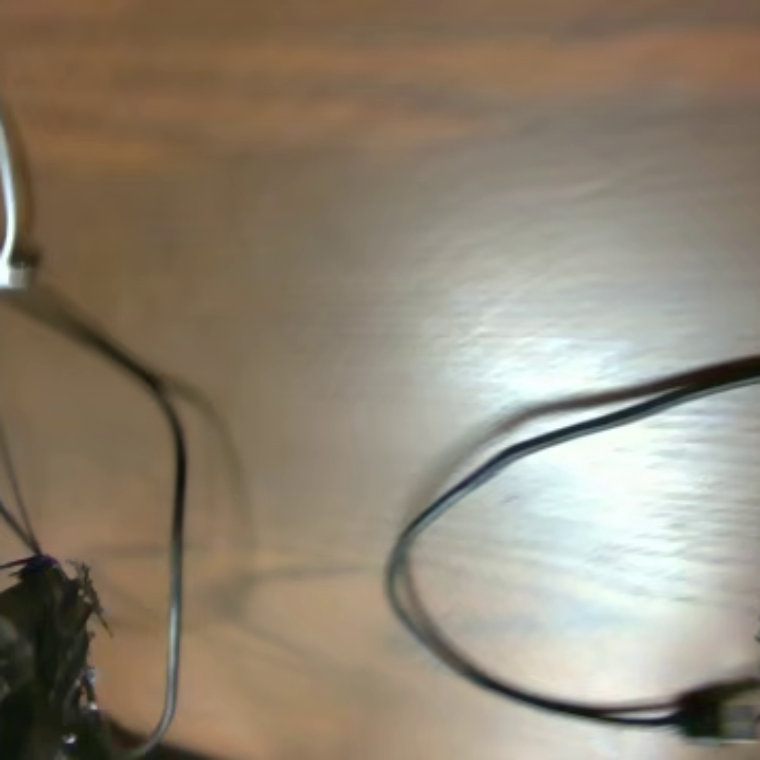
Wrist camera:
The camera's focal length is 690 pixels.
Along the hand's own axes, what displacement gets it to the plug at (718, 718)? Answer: 12.1 cm to the right, 16.2 cm down and 11.6 cm forward
